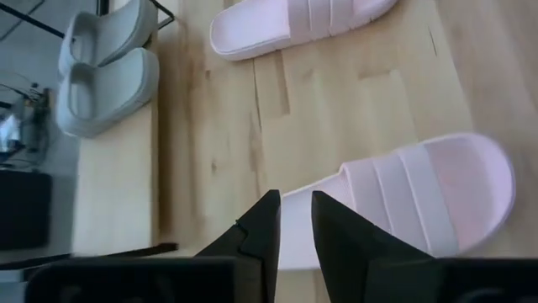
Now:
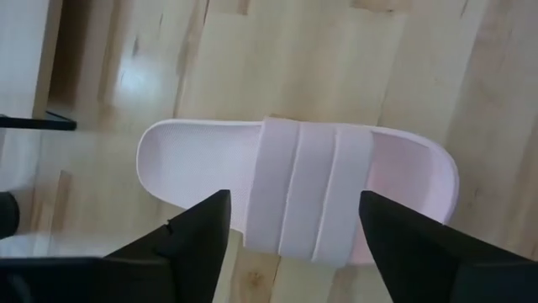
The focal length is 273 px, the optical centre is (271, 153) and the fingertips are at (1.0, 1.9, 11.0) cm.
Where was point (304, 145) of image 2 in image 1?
[382, 172]
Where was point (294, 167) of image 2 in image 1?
[382, 189]
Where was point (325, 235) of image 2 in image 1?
[430, 230]
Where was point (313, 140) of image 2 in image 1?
[386, 165]
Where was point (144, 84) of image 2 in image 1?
[227, 188]
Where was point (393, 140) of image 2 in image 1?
[439, 145]
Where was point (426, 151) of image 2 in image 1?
[466, 140]
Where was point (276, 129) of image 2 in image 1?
[357, 168]
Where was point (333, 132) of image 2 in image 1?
[397, 156]
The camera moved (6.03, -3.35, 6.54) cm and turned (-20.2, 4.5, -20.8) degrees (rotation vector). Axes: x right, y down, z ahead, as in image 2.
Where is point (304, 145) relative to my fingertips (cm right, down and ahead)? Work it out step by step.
In image 1: (382, 172)
Lens distortion: small
Corrected for the turn = (382, 172) rotated by (20.2, -4.5, 20.8) degrees = (363, 111)
Parallax in x = 363 - 304 = 59 px
Pixels from centre = 363 - 271 = 92 px
Depth = (focal length * move right - pixels from centre * move ahead) / parallax = (273 * 6.03 - 92 * 6.54) / 59 = (1646.19 - 601.68) / 59 = 1044.51 / 59 = 17.7 cm
Right of the camera = (x - centre x) * depth / focal length = (304 - 271) * 17.7 / 273 = 2.1 cm
Down from the camera = (y - centre y) * depth / focal length = (145 - 153) * 17.7 / 273 = -0.5 cm
From the fingertips = (right, down, depth) - fingertips = (2.1, -0.5, 17.7) - (1.0, 1.9, 11.0) = (1.1, -2.4, 6.7) cm
If I closed now, would that point be between the fingertips? no
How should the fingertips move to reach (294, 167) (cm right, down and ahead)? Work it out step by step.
In image 1: (382, 189)
Lens distortion: small
Corrected for the turn = (382, 189) rotated by (20.2, -4.5, 20.8) degrees = (355, 127)
Parallax in x = 355 - 294 = 61 px
Pixels from centre = 355 - 271 = 84 px
Depth = (focal length * move right - pixels from centre * move ahead) / parallax = (273 * 6.03 - 84 * 6.54) / 61 = (1646.19 - 549.36) / 61 = 1096.83 / 61 = 18.0 cm
Right of the camera = (x - centre x) * depth / focal length = (294 - 271) * 18.0 / 273 = 1.5 cm
Down from the camera = (y - centre y) * depth / focal length = (167 - 153) * 18.0 / 273 = 0.9 cm
From the fingertips = (right, down, depth) - fingertips = (1.5, 0.9, 18.0) - (1.0, 1.9, 11.0) = (0.5, -1.0, 7.0) cm
If I closed now, would that point be between the fingertips? no
